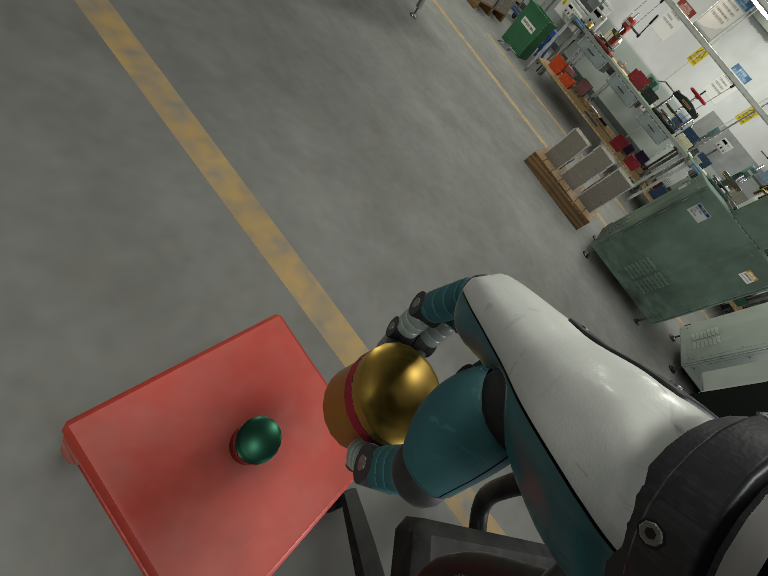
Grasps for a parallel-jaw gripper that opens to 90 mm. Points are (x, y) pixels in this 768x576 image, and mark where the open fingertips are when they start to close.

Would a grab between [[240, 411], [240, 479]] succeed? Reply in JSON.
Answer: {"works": true}

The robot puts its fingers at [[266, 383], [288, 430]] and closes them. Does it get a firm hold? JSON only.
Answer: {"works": false, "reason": "misses"}

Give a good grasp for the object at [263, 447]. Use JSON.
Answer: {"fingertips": [[247, 412], [259, 472]]}

